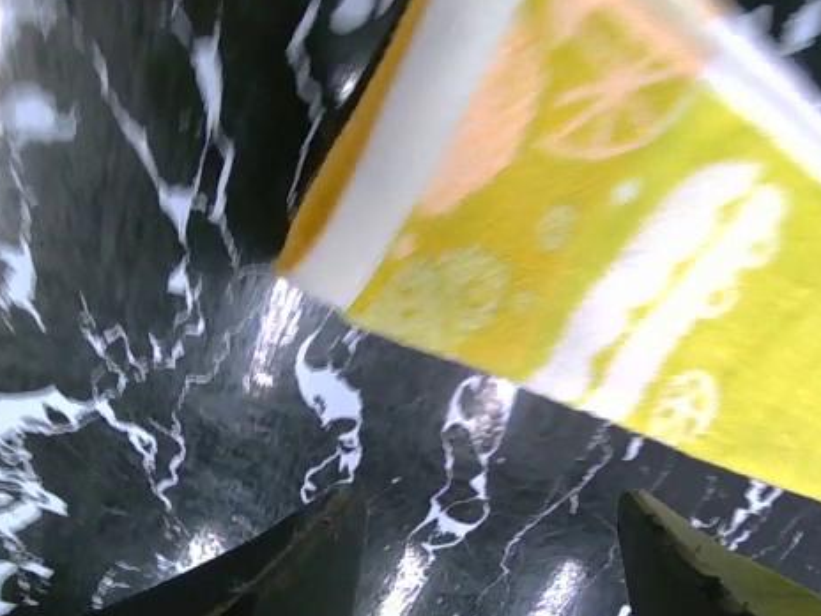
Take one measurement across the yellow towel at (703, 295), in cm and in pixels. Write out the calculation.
True span ≈ 13.2 cm
Endpoints: (649, 435), (792, 70)
Span in the image = √((792 − 649)² + (435 − 70)²) = 392 px
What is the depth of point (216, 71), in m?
0.161
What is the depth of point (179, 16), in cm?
15.3
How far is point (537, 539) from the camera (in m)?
0.291
